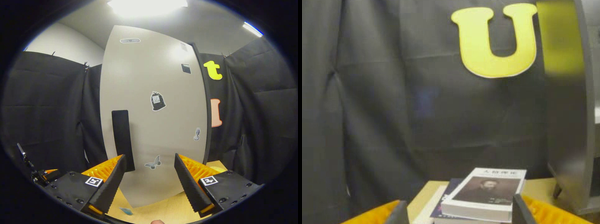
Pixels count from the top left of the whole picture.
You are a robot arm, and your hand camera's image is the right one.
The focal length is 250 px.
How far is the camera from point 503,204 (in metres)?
0.225

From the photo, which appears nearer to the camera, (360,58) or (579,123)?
(579,123)

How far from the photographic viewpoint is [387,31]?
0.397 meters

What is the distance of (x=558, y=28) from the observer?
8.06 inches

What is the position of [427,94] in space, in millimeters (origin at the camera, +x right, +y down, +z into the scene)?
(-38, -32, 399)

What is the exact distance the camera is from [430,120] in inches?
15.91

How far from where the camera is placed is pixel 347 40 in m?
0.402

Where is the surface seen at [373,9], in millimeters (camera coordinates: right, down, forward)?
(-147, -211, 397)

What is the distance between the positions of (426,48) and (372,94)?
0.130 meters

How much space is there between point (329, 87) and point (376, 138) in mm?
132

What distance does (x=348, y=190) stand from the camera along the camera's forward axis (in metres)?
0.430

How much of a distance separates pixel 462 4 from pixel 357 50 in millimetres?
210

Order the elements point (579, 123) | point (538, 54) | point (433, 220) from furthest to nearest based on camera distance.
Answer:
point (538, 54) → point (433, 220) → point (579, 123)

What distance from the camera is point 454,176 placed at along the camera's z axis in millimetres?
415

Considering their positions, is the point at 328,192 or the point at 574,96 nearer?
the point at 574,96

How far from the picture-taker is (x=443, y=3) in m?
0.383

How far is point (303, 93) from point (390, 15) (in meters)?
0.217
